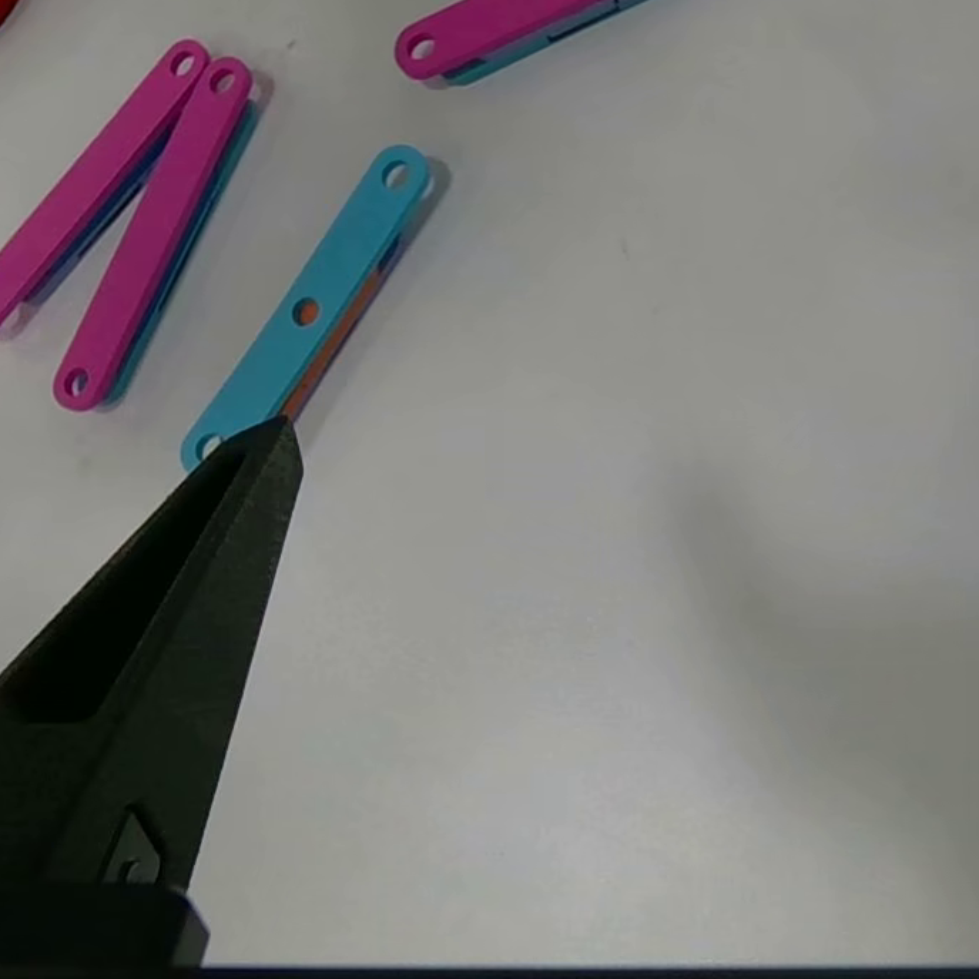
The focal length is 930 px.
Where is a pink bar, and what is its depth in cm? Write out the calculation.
Location: (217, 104)
Endpoints: (71, 408), (238, 60)
Apparent span = sqrt((238 - 71)^2 + (408 - 60)^2) = 386 px
Real span ≈ 12.8 cm
Depth = focal length * real span / apparent span = 930 * 12.8 / 386 = 30.8 cm
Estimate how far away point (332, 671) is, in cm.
26.1
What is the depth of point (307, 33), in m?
0.322
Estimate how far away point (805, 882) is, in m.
0.215
